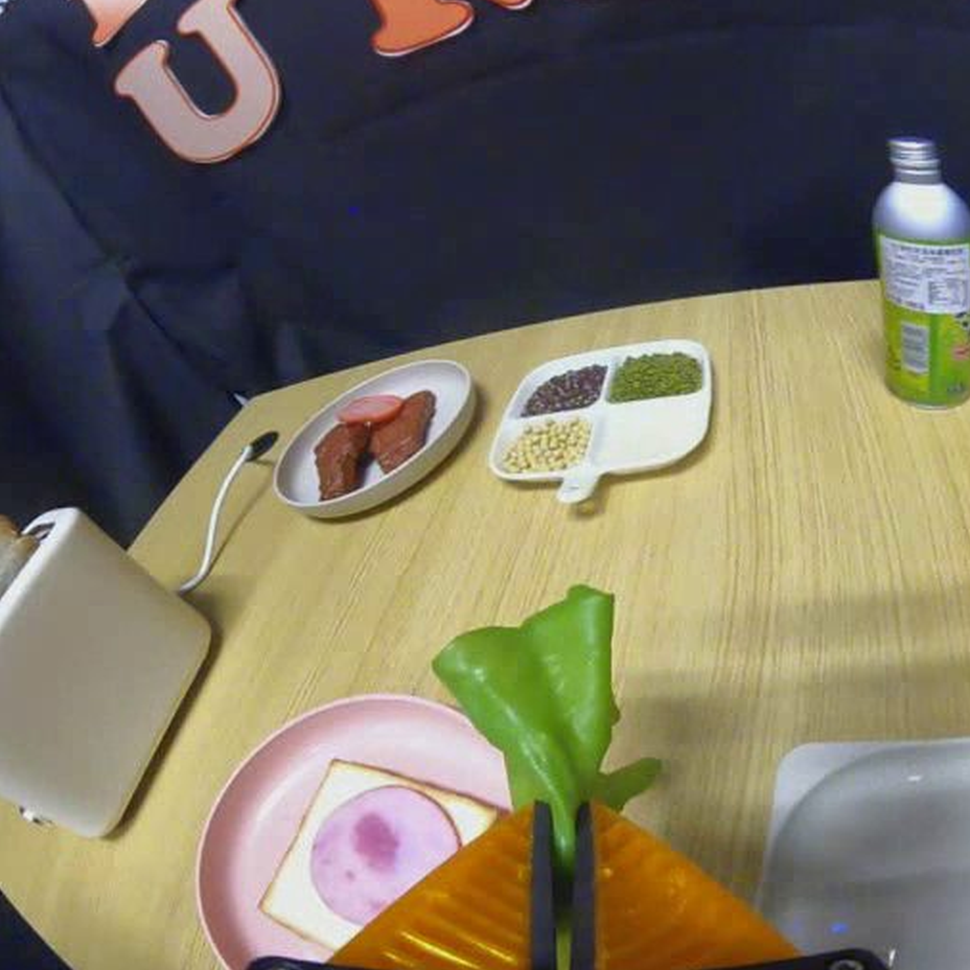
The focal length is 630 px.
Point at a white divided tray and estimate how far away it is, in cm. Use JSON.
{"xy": [662, 438], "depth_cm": 40.7}
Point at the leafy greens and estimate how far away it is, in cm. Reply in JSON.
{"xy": [549, 702], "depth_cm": 14.8}
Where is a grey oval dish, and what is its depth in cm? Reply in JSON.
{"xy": [453, 399], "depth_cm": 55.1}
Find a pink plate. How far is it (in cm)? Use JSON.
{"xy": [252, 836], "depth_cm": 27.7}
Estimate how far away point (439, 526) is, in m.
0.45
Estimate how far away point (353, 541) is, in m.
0.47
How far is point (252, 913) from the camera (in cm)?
24.3
